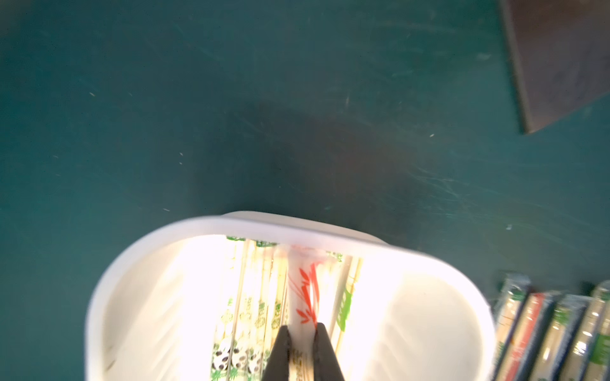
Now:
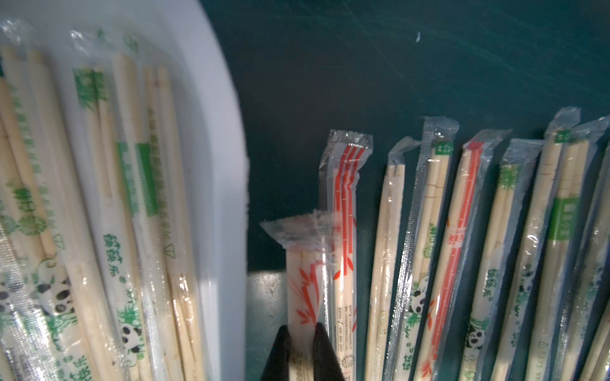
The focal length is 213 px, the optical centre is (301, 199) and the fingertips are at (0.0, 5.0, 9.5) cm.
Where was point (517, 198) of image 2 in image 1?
[567, 330]
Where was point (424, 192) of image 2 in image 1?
[499, 320]
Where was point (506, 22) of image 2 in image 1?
[570, 221]
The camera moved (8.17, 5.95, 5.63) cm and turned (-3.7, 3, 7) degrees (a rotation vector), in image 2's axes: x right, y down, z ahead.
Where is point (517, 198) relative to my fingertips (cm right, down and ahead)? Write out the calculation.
Same point in image 1: (567, 330)
Lens distortion: small, but non-square pixels can throw off triangulation
Depth by eye ≈ 12.5 cm
Right of the camera = (x - centre x) × depth / focal length = (517 - 301) × 12.5 / 213 = 12.7 cm
Down from the camera = (y - centre y) × depth / focal length = (198 - 199) × 12.5 / 213 = -0.1 cm
From the fingertips = (right, down, depth) - fingertips = (12.7, -0.1, 12.5) - (0.0, 5.0, 9.5) = (12.7, -5.1, 3.0) cm
Between the fingers? no
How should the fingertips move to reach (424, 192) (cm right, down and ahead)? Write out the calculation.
Same point in image 1: (499, 320)
Lens distortion: small, but non-square pixels can throw off triangulation
Depth by eye ≈ 11.6 cm
Right of the camera = (x - centre x) × depth / focal length = (424 - 301) × 11.6 / 213 = 6.7 cm
Down from the camera = (y - centre y) × depth / focal length = (192 - 199) × 11.6 / 213 = -0.4 cm
From the fingertips = (right, down, depth) - fingertips = (6.7, -0.4, 11.6) - (0.0, 5.0, 9.5) = (6.7, -5.4, 2.1) cm
Between the fingers? no
